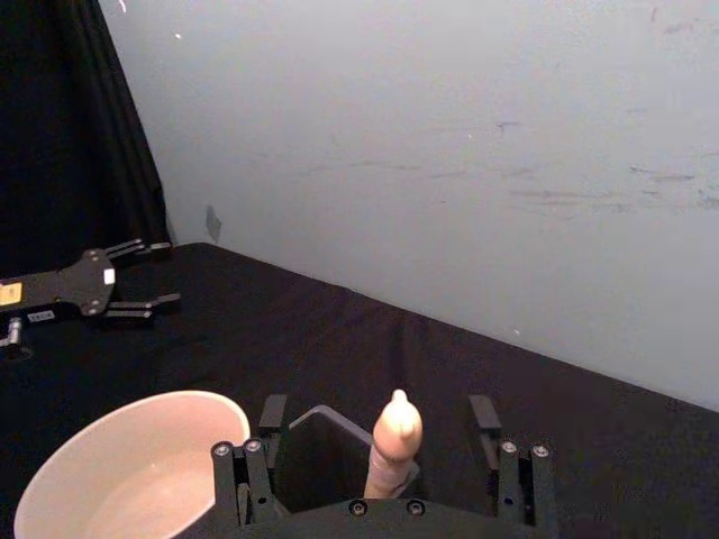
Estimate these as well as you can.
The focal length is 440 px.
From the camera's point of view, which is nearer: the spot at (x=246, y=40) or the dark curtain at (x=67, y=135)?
The spot at (x=246, y=40).
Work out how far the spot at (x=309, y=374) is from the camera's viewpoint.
45.2 cm.
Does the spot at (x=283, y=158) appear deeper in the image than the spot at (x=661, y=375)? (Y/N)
Y.
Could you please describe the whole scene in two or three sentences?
A pair of black gripper fingers reaches in from the bottom of the view, with a pale, rounded object with a small tip standing upright between them, next to a dark tray-like item with a grey rim. A large pale bowl sits to the left, and another black robotic gripper is visible further back on the left. Behind them are a scuffed grey wall and a dark curtain.
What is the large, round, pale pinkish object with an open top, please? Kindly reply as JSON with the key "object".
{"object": "bowl"}
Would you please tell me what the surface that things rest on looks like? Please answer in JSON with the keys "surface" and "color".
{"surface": "cloth-covered surface", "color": "black"}
